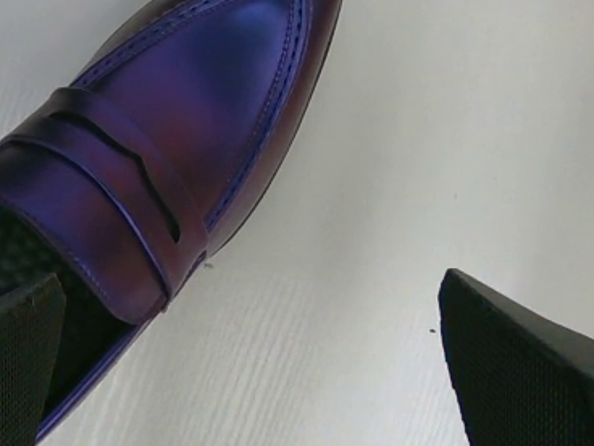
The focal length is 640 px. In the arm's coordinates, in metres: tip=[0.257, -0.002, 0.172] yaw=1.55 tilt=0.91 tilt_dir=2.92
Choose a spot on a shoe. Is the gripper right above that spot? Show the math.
Shoe: pixel (165, 125)
Where the gripper would land: (188, 256)
Gap right in the picture ≈ -0.008 m
Gap up in the picture ≈ 0.050 m
Picture right, in the arm's axes = (cos(yaw), sin(yaw)) = (cos(1.55), sin(1.55)) = (0.021, 1.000)
Picture up, in the arm's axes = (-sin(yaw), cos(yaw)) = (-1.000, 0.021)
Move = gap right × picture right + gap up × picture up = -0.008 × (0.021, 1.000) + 0.050 × (-1.000, 0.021) = (-0.050, -0.007) m
Target = tip + move = (0.257, -0.002) + (-0.050, -0.007) = (0.207, -0.009) m
Distance to move = √((-0.050)² + (-0.007)²) = 0.050 m
Lined up (within 0.02 m)? 0.050 ≥ 0.02, so no
